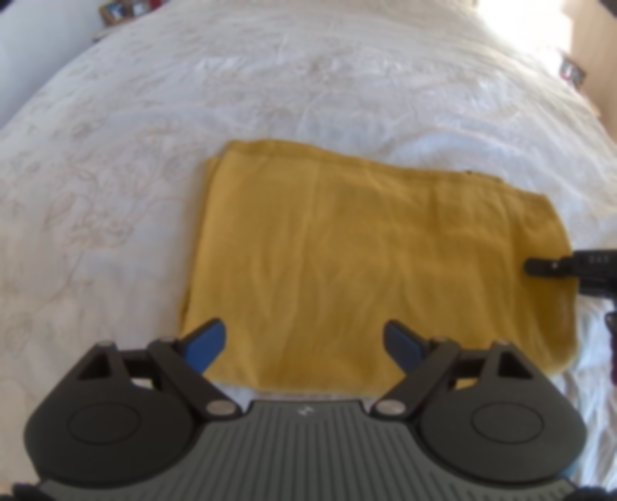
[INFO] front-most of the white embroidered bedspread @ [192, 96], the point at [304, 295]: The point at [304, 295].
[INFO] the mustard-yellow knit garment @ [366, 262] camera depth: 24 cm.
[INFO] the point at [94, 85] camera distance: 41 cm.
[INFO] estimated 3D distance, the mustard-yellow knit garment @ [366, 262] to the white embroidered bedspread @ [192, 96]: 35 cm.
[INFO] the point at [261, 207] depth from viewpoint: 26 cm.
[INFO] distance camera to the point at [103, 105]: 36 cm.
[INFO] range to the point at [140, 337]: 20 cm.
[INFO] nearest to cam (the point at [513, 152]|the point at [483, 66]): The point at [513, 152].
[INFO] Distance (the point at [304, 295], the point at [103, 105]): 49 cm.
